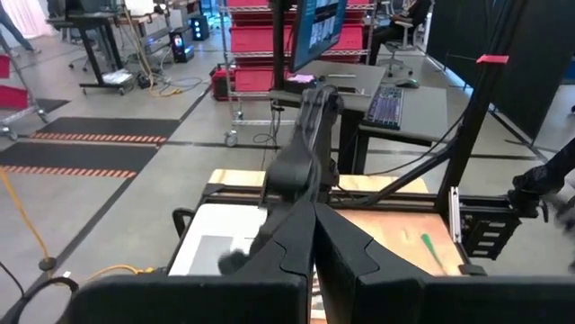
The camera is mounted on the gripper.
Query: which is deeper the point at 180,22 or the point at 139,30
(A) the point at 180,22
(B) the point at 139,30
Result: A
Query: What's the distance from my viewpoint to the point at 440,22?
(A) 4.1 metres
(B) 2.0 metres
(C) 8.6 metres
Result: A
Query: Roughly how far is the point at 440,22 from the point at 234,58 in the actual scene?
(A) 3.3 metres
(B) 1.0 metres
(C) 1.8 metres
(D) 6.0 metres
Result: A
